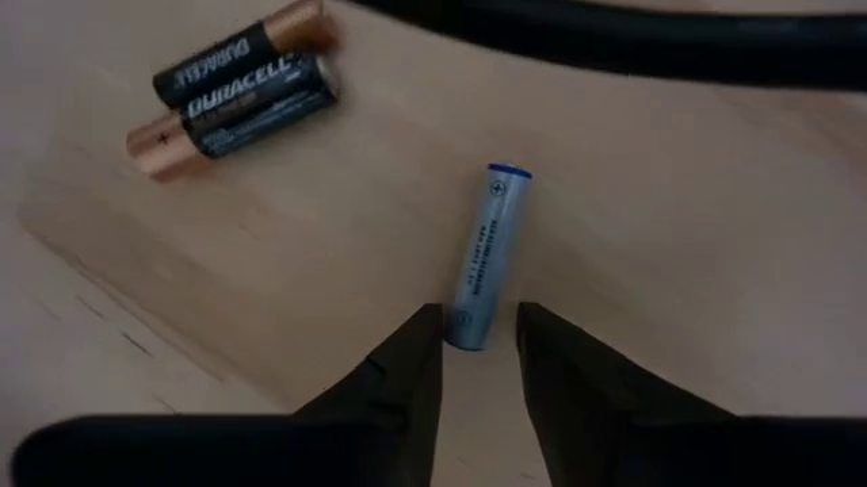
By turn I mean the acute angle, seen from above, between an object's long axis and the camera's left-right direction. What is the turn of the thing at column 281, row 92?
~22 deg

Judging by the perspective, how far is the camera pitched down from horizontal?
~79 deg

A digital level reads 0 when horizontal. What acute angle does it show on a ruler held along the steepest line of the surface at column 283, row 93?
~23 deg

